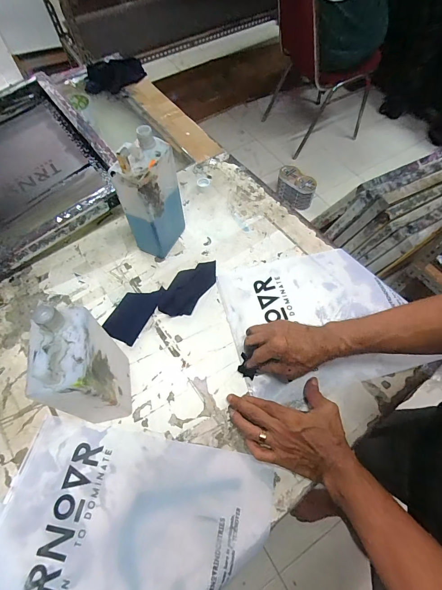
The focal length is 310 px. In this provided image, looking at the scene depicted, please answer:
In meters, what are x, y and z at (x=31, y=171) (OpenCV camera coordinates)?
(-0.410, -0.267, 0.674)

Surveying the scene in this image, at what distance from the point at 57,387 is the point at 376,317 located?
0.403 metres

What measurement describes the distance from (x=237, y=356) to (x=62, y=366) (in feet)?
0.898

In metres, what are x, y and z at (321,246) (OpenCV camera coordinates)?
(0.198, -0.097, 0.616)

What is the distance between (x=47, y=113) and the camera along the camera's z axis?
73.9cm

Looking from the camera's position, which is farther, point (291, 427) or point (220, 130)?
point (220, 130)

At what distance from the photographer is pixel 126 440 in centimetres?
45.5

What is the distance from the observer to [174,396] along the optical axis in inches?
19.07

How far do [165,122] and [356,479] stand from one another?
2.760 feet

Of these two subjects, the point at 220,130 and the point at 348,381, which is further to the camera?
the point at 220,130

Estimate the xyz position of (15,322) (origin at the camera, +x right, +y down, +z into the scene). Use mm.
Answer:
(-358, 47, 543)

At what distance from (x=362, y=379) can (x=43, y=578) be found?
0.499 m

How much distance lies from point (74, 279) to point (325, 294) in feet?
1.528

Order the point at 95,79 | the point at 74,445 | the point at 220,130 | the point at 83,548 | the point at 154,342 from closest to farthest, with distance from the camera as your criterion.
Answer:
the point at 83,548
the point at 74,445
the point at 154,342
the point at 95,79
the point at 220,130

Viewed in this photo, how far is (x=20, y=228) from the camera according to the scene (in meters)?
0.617

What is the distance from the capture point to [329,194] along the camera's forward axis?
171.2cm

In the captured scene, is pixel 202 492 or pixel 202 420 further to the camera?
pixel 202 420

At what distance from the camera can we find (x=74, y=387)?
311 mm

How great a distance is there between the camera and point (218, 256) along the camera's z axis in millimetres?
610

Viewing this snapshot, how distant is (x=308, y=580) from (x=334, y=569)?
0.088m

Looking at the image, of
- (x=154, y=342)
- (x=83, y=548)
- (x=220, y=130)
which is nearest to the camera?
(x=83, y=548)

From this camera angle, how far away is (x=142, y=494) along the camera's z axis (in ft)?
1.372

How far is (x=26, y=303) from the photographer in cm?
56.0
